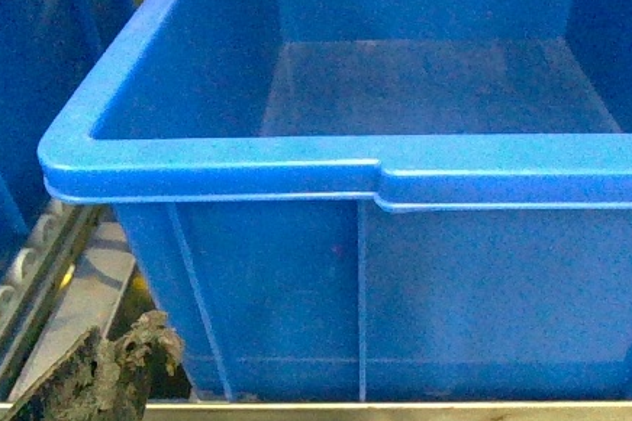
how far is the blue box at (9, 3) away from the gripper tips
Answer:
423 mm
